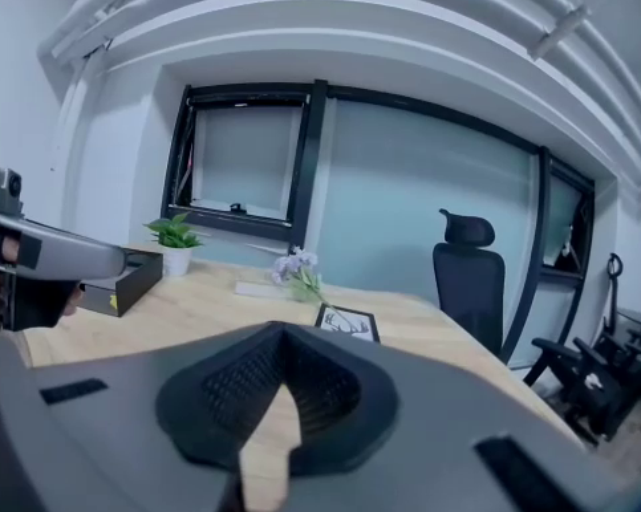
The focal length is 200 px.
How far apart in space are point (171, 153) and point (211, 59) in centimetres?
64.4

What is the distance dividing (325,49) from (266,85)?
466 millimetres

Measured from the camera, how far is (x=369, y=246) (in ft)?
3.926

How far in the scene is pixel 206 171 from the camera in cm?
119.0

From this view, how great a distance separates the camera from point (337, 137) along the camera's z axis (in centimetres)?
106.6

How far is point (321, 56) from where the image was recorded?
694mm

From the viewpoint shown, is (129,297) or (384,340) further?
(384,340)

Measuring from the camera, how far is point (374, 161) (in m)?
1.099

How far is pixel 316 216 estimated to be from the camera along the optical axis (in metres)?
1.144

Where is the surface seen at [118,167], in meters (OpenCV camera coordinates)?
(-1.147, -0.476, 0.726)

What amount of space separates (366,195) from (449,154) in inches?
24.50

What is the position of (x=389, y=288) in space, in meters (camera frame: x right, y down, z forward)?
(0.430, 0.206, 1.245)

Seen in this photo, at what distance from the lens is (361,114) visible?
3.398 feet

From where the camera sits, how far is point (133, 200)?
0.795 metres

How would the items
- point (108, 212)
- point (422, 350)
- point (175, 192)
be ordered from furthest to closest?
point (175, 192), point (108, 212), point (422, 350)

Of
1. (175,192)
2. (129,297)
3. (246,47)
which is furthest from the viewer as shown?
(175,192)

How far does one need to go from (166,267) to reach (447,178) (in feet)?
4.979

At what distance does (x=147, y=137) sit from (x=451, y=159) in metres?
1.860

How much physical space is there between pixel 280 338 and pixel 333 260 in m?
1.115

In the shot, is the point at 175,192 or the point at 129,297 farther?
the point at 175,192

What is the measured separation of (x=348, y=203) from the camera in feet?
3.775

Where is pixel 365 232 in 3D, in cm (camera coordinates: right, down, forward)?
(26.9, -13.4, 118.3)

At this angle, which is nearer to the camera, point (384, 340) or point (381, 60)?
point (384, 340)
